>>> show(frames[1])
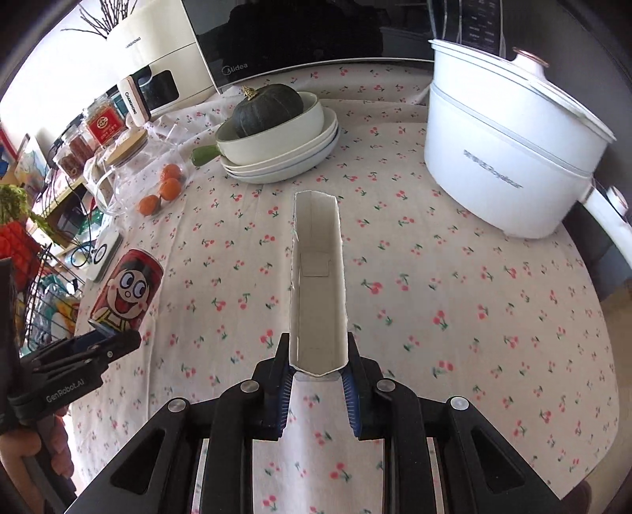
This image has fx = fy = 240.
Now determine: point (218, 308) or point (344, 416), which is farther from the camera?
point (218, 308)
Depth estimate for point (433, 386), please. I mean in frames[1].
approximately 0.156 meters
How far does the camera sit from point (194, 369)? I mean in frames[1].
approximately 0.199 meters
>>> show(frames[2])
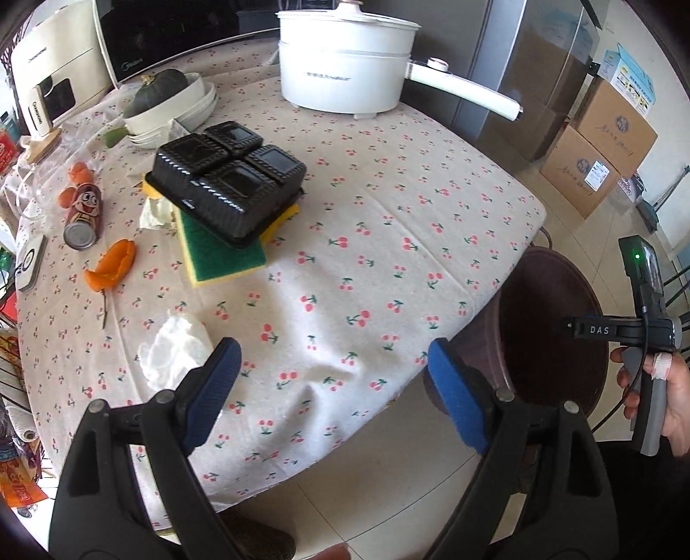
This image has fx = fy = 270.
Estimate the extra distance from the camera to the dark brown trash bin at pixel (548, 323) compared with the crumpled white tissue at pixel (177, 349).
approximately 0.192 meters
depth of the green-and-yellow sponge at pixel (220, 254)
approximately 0.180 meters
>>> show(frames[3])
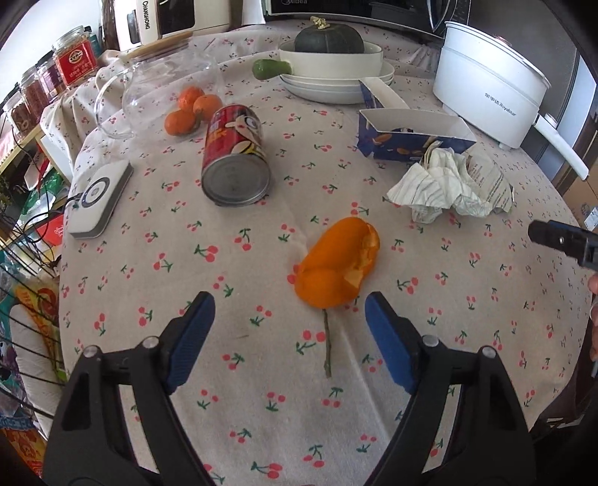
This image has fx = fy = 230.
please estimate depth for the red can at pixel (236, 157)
approximately 0.141 meters
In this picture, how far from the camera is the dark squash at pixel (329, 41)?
approximately 0.213 meters
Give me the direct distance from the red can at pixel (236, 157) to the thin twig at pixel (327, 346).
approximately 0.129 meters
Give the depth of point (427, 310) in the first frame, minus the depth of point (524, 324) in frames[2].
-0.224 meters
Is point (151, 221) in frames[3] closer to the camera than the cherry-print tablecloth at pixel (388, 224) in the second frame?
yes
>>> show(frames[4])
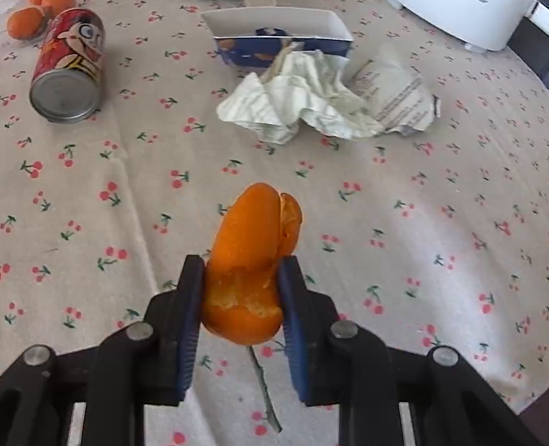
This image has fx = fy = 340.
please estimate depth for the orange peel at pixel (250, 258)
approximately 0.113 meters
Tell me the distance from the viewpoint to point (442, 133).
approximately 0.248 meters
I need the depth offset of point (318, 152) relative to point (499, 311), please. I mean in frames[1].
approximately 0.090 meters
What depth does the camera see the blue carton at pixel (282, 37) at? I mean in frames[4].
approximately 0.189 meters
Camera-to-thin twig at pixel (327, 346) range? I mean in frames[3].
approximately 0.118 meters
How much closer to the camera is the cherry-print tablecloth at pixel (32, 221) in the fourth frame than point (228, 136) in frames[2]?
0.031 meters
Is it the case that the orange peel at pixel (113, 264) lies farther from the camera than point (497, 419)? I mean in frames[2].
yes
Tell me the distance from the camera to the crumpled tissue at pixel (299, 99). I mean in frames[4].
approximately 0.188 meters
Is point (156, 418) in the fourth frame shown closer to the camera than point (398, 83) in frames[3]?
yes
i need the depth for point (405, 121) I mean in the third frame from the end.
approximately 0.388 meters
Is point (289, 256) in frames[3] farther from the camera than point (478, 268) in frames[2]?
no
